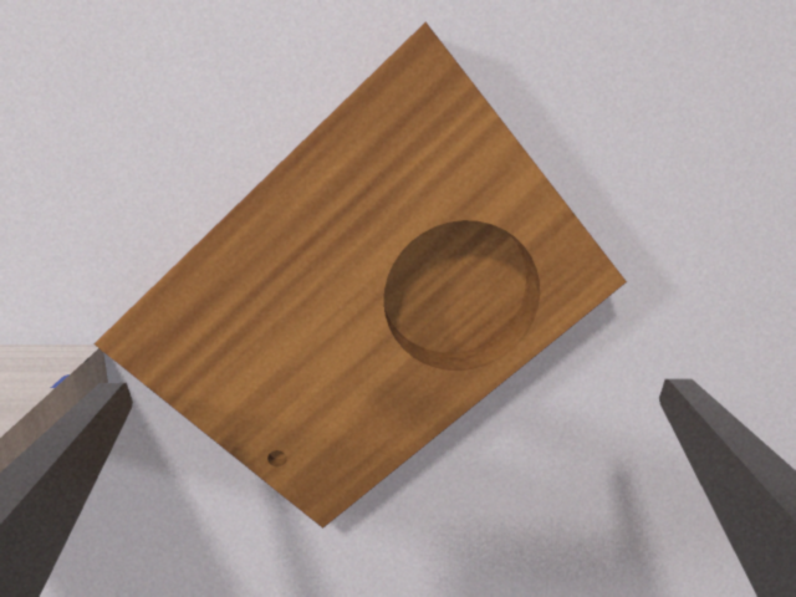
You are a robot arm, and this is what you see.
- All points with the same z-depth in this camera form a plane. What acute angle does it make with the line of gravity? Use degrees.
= 71
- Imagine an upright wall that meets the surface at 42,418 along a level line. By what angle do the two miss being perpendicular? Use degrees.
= 90
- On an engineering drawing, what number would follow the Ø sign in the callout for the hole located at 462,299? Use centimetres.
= 4
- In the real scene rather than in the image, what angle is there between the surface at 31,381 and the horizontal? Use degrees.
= 90
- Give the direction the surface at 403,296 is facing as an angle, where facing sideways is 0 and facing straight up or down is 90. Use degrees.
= 90
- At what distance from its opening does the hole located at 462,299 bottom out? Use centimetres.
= 1
